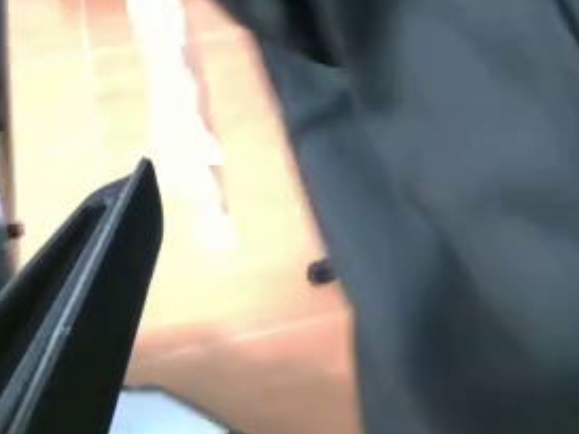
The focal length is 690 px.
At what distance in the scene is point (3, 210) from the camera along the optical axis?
1.443 ft

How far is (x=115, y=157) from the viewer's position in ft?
5.078

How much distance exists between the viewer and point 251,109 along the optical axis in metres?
1.640

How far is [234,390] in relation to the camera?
1254mm

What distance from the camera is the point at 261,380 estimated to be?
1.266 m

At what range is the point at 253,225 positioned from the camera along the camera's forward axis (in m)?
1.454

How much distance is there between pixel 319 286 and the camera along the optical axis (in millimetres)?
1366

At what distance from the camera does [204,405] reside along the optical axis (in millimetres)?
1238

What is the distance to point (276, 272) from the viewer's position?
139.0cm
